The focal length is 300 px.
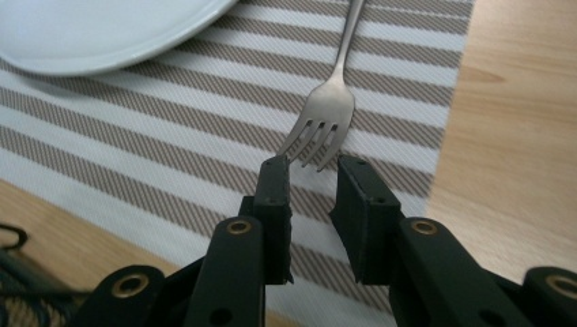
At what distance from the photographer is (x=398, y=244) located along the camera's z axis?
6.9 centimetres

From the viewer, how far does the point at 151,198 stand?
5.37 inches

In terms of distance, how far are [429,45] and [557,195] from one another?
86 millimetres

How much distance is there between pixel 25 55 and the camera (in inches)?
6.87

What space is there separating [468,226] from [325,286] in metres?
0.058

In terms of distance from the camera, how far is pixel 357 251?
79 mm

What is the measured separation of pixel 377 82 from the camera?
0.143 meters

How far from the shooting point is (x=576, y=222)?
0.344ft

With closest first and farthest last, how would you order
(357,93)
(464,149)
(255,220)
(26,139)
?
(255,220), (464,149), (357,93), (26,139)

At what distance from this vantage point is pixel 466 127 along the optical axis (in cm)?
12.6

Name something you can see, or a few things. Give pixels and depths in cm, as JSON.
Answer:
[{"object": "striped mat", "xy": [170, 143], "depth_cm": 14.8}, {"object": "fork", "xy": [328, 112], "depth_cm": 13.9}]

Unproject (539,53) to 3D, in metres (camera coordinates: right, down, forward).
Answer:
(0.116, -0.050, 0.136)

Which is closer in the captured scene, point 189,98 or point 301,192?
point 301,192

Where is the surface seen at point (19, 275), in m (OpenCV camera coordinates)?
(-0.109, 0.046, 0.119)

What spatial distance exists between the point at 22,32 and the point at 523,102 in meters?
0.290

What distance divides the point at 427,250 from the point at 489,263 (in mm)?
63

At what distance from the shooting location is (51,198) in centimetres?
14.6

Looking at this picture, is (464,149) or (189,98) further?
(189,98)
